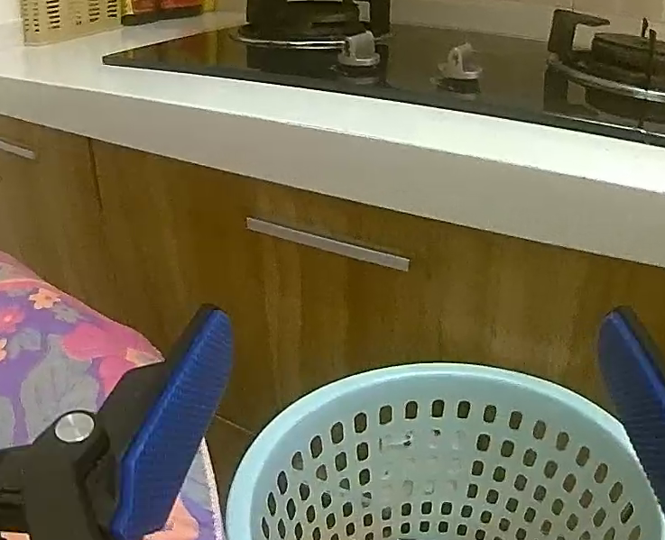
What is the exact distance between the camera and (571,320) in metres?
0.370

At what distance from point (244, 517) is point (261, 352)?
265mm

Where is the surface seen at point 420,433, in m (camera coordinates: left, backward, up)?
(-0.066, -0.433, -0.133)

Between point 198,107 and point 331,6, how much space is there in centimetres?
34.1

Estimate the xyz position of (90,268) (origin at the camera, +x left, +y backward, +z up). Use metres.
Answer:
(0.305, -0.655, -0.008)

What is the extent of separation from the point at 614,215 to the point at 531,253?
70mm

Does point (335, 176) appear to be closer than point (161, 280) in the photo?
Yes

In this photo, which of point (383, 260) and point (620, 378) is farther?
point (383, 260)

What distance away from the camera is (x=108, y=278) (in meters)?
0.641

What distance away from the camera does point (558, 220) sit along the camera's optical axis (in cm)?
32.0

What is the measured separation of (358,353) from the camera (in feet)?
1.598

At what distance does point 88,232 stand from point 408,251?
1.333 feet

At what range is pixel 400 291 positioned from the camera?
0.430 metres

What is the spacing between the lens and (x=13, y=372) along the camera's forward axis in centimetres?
31.0

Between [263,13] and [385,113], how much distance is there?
343 mm

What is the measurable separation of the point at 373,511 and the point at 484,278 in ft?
0.770

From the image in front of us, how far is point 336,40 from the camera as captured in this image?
2.047 feet

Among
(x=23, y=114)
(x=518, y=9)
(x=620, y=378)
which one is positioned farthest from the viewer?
(x=518, y=9)

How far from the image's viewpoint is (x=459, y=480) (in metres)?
0.452

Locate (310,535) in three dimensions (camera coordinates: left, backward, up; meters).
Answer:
(0.024, -0.408, -0.213)

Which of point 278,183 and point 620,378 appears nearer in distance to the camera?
point 620,378

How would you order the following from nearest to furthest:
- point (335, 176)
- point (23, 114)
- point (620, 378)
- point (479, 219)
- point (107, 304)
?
1. point (620, 378)
2. point (479, 219)
3. point (335, 176)
4. point (23, 114)
5. point (107, 304)

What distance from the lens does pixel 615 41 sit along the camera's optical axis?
0.489 metres
